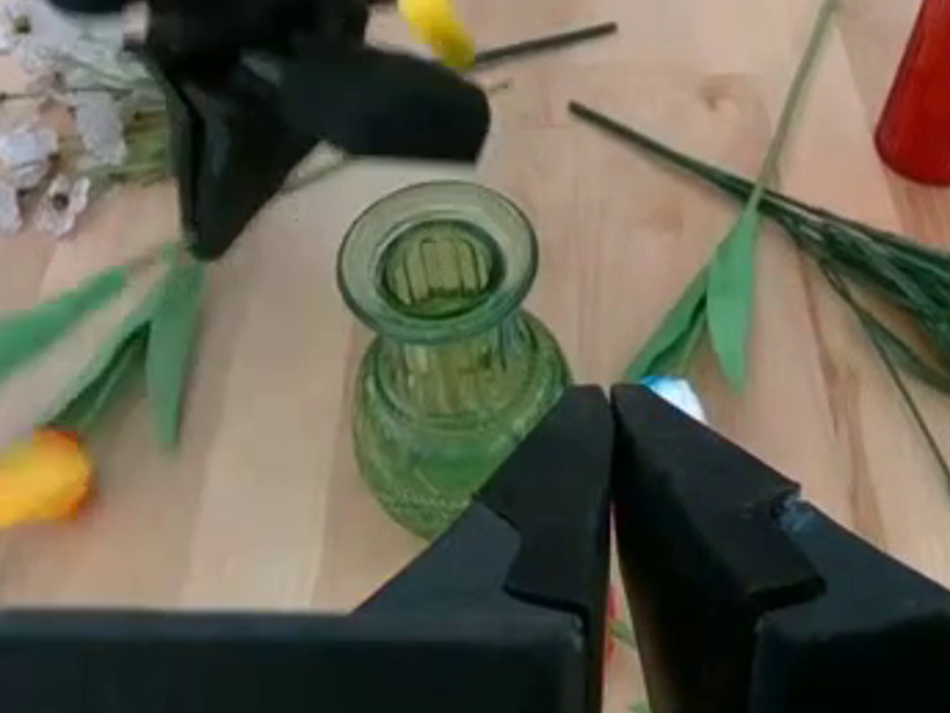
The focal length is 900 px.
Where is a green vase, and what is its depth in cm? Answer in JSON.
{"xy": [459, 385], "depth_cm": 24.4}
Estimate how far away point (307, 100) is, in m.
0.260
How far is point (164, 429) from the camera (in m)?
0.344
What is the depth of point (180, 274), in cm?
38.4
